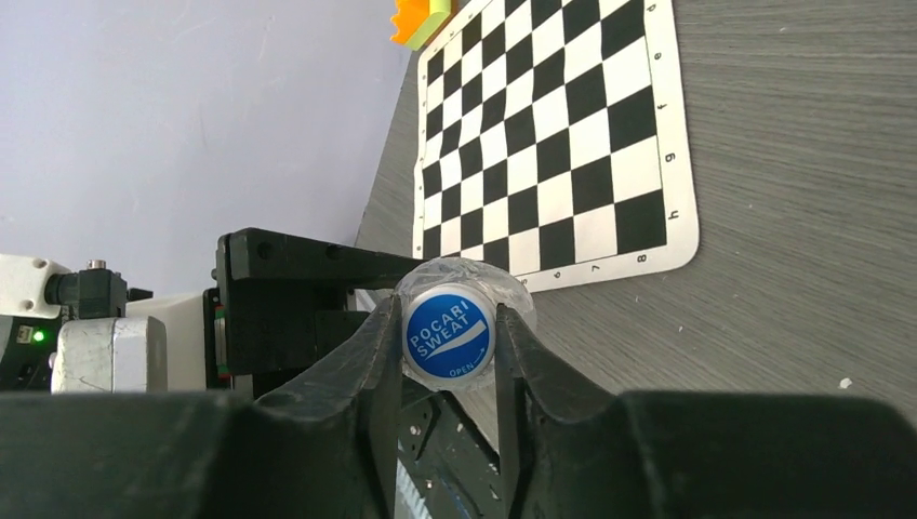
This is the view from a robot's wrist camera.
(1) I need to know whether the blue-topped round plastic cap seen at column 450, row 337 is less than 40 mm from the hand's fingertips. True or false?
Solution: true
